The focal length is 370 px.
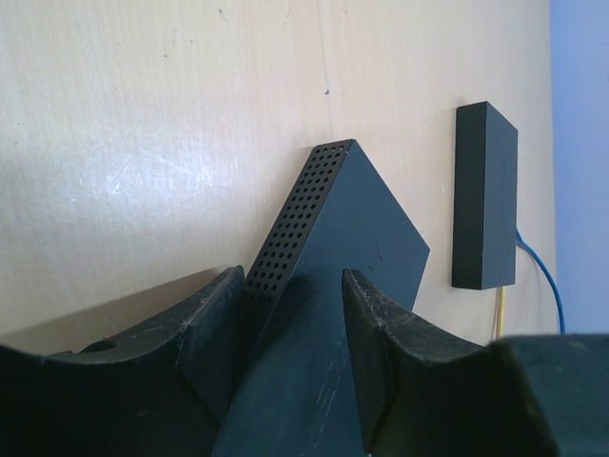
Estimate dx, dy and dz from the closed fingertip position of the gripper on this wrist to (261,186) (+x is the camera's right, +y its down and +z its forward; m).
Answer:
(-0.014, -0.037, 0.012)

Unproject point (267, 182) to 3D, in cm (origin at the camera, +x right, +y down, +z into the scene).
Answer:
(-1.7, -2.3, 16.5)

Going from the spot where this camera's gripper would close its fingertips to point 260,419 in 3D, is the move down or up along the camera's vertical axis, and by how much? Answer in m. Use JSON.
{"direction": "down", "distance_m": 0.049}

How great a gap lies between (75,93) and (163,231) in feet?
0.16

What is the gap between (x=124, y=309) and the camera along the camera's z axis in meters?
0.12

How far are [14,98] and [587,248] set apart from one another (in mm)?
793

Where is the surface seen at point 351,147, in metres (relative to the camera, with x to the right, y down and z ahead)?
(0.020, -0.040, 0.171)

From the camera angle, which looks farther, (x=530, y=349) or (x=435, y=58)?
(x=435, y=58)

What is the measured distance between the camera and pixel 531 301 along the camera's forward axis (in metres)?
0.53

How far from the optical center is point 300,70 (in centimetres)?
17.9

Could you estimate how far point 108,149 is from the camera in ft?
0.38

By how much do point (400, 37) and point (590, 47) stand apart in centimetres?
54.9

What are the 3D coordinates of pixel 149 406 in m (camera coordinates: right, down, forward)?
(-0.027, 0.030, 0.063)

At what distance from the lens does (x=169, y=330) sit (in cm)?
8.4

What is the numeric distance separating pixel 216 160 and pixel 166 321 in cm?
7.4

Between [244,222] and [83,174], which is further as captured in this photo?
[244,222]

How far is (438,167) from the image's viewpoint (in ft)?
0.96

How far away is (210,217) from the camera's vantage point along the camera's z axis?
144 millimetres

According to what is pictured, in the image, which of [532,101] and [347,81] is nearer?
[347,81]

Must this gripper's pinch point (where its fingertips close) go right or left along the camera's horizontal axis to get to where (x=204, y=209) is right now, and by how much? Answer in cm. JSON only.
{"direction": "left", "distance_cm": 3.3}

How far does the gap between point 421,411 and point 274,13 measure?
0.17 m

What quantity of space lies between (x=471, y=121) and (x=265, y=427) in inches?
11.28

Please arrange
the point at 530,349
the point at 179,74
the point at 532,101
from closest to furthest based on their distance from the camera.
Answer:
1. the point at 530,349
2. the point at 179,74
3. the point at 532,101

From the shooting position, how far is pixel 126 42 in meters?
0.12

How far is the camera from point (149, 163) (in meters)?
0.13

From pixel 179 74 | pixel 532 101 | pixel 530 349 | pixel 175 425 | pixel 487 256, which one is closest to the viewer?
pixel 530 349

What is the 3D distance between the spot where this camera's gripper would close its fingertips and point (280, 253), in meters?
0.01
